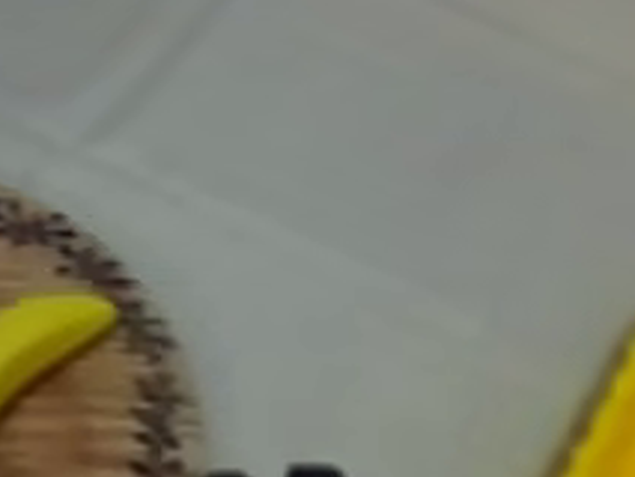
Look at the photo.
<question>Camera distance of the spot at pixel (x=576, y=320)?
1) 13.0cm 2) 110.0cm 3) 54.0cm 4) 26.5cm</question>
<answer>3</answer>
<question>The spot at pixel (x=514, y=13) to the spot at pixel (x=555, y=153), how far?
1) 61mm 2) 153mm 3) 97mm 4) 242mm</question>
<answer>3</answer>
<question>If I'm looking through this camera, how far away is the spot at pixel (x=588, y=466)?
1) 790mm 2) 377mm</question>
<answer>2</answer>
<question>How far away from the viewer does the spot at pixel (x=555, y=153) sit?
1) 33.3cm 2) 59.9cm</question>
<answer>2</answer>
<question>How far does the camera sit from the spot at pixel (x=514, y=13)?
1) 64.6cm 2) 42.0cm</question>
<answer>1</answer>
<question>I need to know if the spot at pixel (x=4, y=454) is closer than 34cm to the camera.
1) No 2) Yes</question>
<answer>1</answer>
